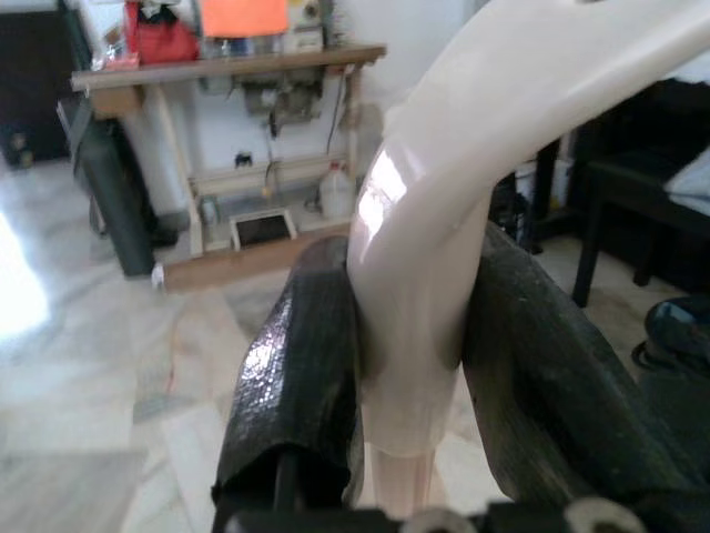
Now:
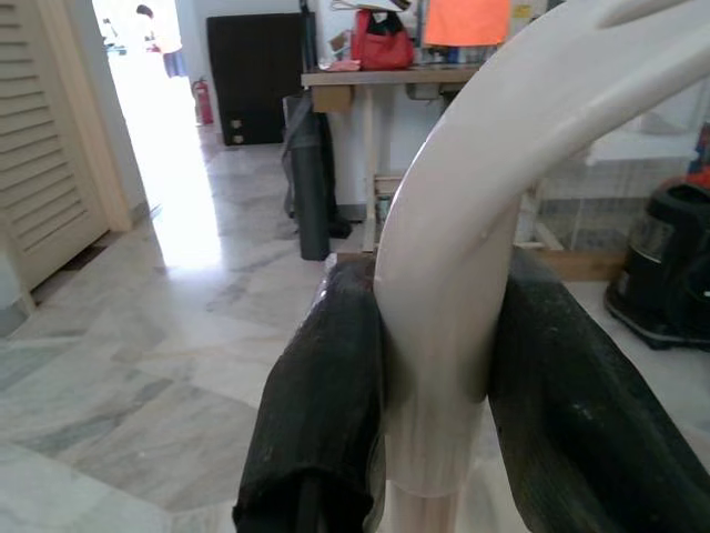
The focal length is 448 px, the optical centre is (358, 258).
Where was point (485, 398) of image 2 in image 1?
on the gripper
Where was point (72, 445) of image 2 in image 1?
out of view
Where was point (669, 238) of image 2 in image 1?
hidden
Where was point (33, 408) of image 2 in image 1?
out of view
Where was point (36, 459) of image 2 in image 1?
out of view
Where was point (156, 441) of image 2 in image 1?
out of view
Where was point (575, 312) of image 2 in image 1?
on the gripper
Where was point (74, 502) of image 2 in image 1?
out of view
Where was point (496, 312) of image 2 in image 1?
on the gripper
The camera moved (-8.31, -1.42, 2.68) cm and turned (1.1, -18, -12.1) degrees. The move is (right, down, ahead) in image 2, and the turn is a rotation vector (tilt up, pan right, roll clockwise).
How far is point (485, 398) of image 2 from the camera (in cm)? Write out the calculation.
Same point in image 1: it moves with the camera, so can't triangulate
Depth ≈ 8.6 cm
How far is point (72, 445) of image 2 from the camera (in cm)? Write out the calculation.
Same point in image 1: out of view, so can't triangulate
Depth ≈ 98.2 cm
